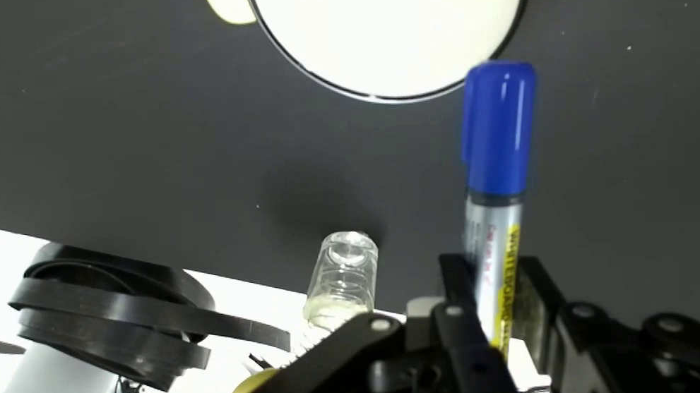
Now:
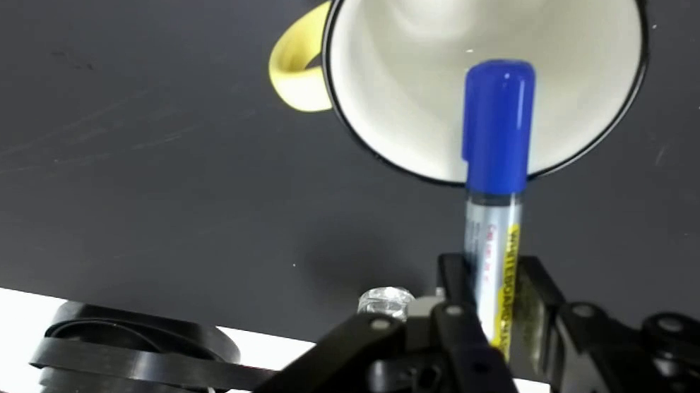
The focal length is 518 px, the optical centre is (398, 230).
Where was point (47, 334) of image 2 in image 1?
[26, 274]
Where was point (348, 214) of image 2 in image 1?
[305, 153]
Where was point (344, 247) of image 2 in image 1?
[304, 188]
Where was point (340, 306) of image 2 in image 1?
[301, 246]
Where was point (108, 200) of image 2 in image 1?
[76, 135]
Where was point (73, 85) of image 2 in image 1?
[36, 12]
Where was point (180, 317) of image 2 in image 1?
[153, 260]
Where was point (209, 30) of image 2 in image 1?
out of view
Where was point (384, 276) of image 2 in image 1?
[347, 221]
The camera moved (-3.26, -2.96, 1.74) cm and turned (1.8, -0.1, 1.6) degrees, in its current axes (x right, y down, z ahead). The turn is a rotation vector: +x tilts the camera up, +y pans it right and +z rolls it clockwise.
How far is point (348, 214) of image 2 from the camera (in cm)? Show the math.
Match in image 1: (305, 153)
Lens distortion: small
Corrected for the turn = (305, 153) rotated by (-1.8, 0.1, -1.6) degrees = (304, 172)
Disparity in x = 304 − 348 = -44 px
Pixels from centre = 304 − 398 = -94 px
Depth = (focal length × move right − pixels from centre × move ahead) ÷ disparity = (518 × (-3.26) − (-94) × 1.74) ÷ (-44) = (-1688.68 − (-163.56)) ÷ (-44) = -1525.12 ÷ (-44) = 34.7 cm
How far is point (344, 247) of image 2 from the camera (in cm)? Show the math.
Match in image 1: (304, 188)
Lens distortion: small
Corrected for the turn = (304, 188) rotated by (-1.8, 0.1, -1.6) degrees = (304, 207)
Disparity in x = 304 − 344 = -40 px
Pixels from centre = 304 − 398 = -94 px
Depth = (focal length × move right − pixels from centre × move ahead) ÷ disparity = (518 × (-3.26) − (-94) × 1.74) ÷ (-40) = (-1688.68 − (-163.56)) ÷ (-40) = -1525.12 ÷ (-40) = 38.1 cm
